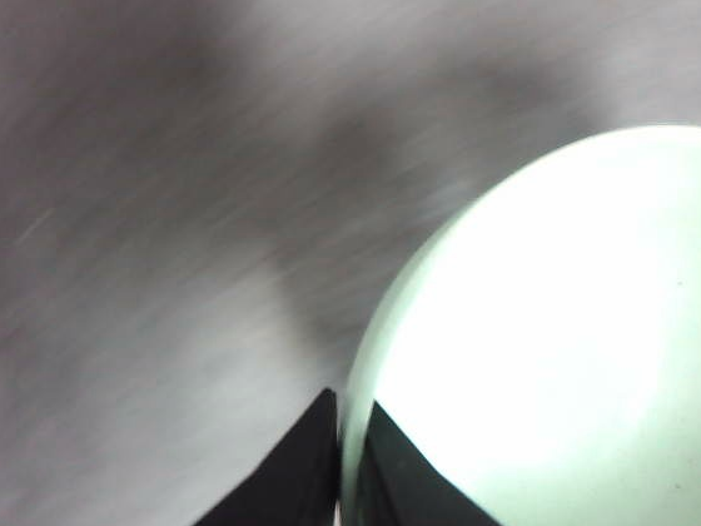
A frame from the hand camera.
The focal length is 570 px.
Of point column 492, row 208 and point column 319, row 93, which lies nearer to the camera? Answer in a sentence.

The closer one is point column 492, row 208.

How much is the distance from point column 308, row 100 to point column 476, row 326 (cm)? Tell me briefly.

Roughly 8.4 cm in a straight line.

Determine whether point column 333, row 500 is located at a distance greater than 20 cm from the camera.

No.

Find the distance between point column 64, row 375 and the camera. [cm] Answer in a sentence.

Its depth is about 15.4 cm.

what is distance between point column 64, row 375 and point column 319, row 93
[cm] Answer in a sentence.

I get 10.9 cm.

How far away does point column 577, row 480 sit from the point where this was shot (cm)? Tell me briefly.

About 15.0 cm from the camera.

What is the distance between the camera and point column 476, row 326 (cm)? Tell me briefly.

14.3 cm or so.

